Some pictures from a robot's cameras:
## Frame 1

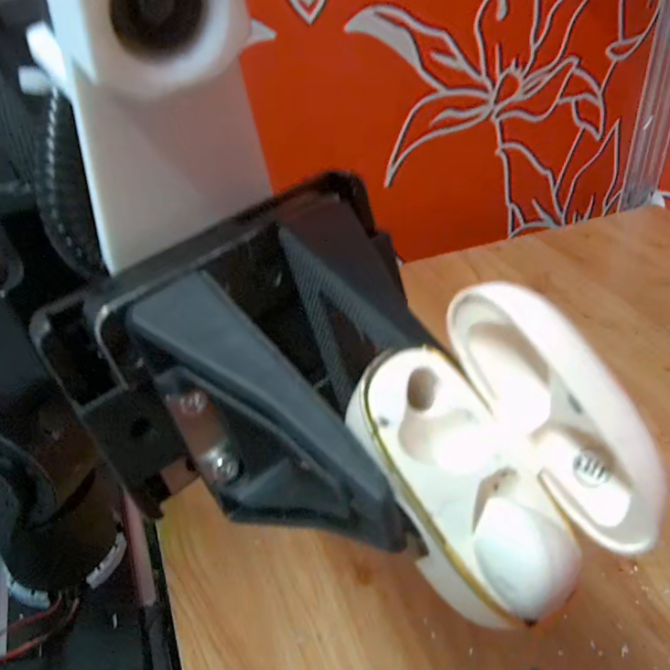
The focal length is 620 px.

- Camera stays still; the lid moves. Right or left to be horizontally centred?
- Left.
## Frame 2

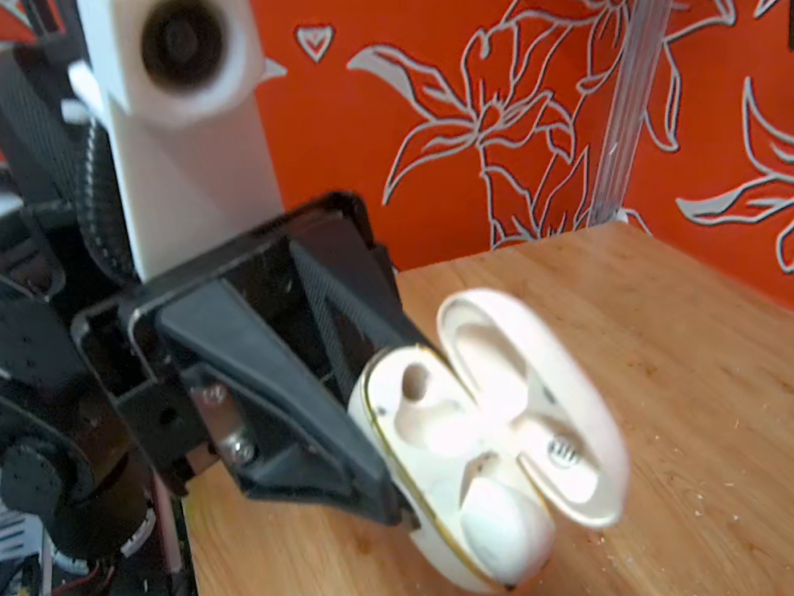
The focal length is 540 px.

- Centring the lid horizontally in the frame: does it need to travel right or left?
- Left.
